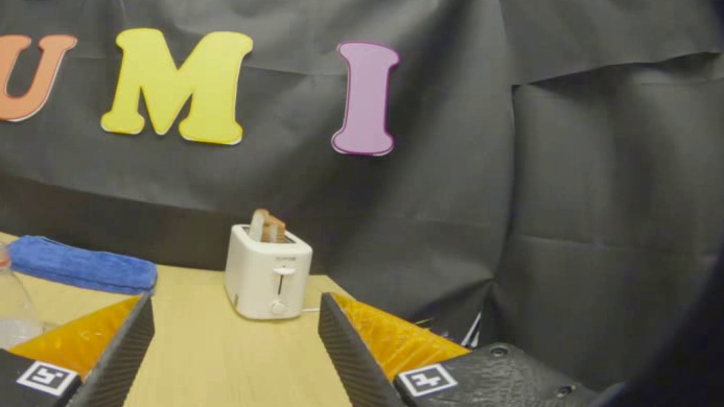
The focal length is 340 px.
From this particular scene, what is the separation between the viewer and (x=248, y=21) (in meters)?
0.698

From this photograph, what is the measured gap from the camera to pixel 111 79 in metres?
0.602

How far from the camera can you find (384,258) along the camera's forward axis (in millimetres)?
846

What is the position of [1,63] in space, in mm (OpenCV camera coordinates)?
(-1014, -438, 450)

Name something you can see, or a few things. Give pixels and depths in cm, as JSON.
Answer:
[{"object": "toaster", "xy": [267, 272], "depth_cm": 54.9}]

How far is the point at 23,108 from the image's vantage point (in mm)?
510

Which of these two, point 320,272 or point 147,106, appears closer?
point 147,106

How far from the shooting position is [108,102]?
23.85 inches

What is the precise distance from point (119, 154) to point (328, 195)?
20.47 inches

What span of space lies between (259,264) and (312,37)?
2.054ft

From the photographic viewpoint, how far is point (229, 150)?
27.91 inches

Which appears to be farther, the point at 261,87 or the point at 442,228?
the point at 442,228

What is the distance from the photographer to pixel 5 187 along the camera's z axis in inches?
20.09

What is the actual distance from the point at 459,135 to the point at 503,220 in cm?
28.2

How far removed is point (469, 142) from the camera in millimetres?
826

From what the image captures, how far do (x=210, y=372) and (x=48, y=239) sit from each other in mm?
649

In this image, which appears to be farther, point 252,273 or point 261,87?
point 261,87

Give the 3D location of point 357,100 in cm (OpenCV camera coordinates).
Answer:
(-0.1, -27.2, 76.5)
